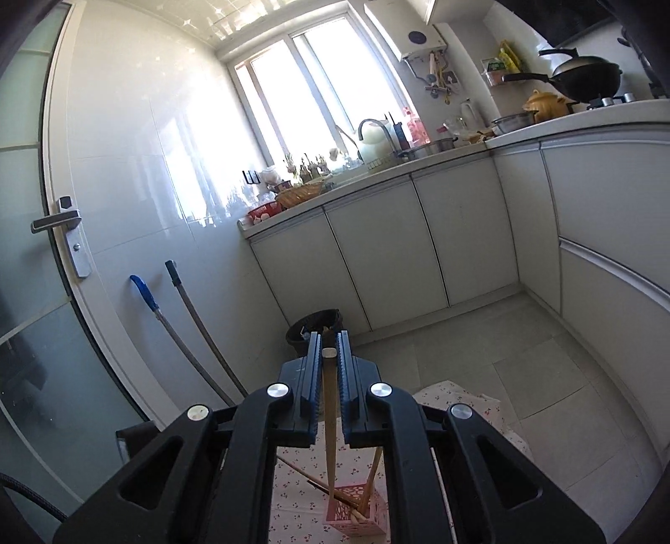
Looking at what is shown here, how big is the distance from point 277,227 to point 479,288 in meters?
1.003

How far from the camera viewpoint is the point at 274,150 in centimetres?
167.5

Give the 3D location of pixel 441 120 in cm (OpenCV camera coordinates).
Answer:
(68.9, -97.0, 128.4)

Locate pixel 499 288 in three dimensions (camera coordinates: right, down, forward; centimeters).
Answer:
(83.4, 5.7, 107.4)

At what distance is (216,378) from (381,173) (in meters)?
0.985

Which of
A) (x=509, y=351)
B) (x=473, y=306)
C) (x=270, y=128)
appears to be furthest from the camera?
(x=270, y=128)

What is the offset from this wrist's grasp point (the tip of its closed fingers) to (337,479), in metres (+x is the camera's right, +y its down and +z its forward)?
(0.014, 0.367, 0.267)

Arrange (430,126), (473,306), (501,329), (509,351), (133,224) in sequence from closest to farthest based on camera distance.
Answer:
1. (133,224)
2. (509,351)
3. (501,329)
4. (473,306)
5. (430,126)

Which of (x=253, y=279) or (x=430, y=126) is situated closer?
(x=253, y=279)

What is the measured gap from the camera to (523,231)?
85.7 cm

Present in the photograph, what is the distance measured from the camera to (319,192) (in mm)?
1212

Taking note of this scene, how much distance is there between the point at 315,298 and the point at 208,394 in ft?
2.273

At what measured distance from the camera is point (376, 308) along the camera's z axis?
1.210 m

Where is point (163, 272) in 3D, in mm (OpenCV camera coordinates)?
(-509, -13, 668)

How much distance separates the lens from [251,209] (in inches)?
52.12

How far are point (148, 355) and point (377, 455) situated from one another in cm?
58.7

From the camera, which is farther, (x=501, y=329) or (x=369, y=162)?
(x=369, y=162)

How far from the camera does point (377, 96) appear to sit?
1.379 meters

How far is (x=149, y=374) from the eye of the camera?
420 millimetres

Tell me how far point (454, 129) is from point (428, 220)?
2.147 feet

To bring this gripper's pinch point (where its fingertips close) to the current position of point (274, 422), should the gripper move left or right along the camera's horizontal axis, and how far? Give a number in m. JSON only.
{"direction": "left", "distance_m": 0.017}

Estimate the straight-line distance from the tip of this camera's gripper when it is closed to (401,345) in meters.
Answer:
1.158

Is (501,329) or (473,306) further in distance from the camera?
(473,306)

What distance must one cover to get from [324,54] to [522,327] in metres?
2.050

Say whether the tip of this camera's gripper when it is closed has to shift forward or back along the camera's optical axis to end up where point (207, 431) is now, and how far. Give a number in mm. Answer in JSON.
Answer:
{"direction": "back", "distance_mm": 74}

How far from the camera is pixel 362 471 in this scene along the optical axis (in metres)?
0.399

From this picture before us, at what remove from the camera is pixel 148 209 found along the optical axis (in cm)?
65.2
